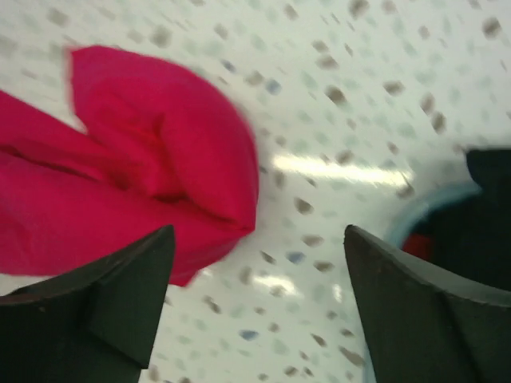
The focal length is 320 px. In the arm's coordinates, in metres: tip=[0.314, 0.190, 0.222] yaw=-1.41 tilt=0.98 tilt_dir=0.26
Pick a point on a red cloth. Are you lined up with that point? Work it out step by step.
Red cloth: pixel (56, 199)
Spot straight below the gripper: (288, 229)
Error right in the picture ≈ -0.222 m
Error up in the picture ≈ 0.030 m
Picture right, in the arm's axes = (cos(yaw), sin(yaw)) = (cos(-1.41), sin(-1.41)) = (0.160, -0.987)
Picture up, in the arm's axes = (-sin(yaw), cos(yaw)) = (0.987, 0.160)
Move = error right * picture right + error up * picture up = -0.222 * (0.160, -0.987) + 0.030 * (0.987, 0.160) = (-0.006, 0.224) m
Goal = tip + move = (0.314, 0.190) + (-0.006, 0.224) = (0.308, 0.414) m
Length of the move = sqrt((-0.006)^2 + 0.224^2) = 0.224 m
Lined up (within 0.02 m)? 0.224 >= 0.02, so no
